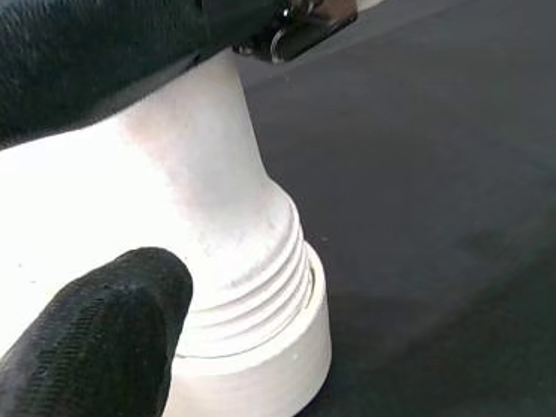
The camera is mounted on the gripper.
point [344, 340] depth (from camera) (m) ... 0.243
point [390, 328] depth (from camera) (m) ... 0.243
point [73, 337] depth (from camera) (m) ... 0.074
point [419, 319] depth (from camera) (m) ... 0.243
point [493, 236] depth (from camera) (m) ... 0.272
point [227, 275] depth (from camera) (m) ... 0.181
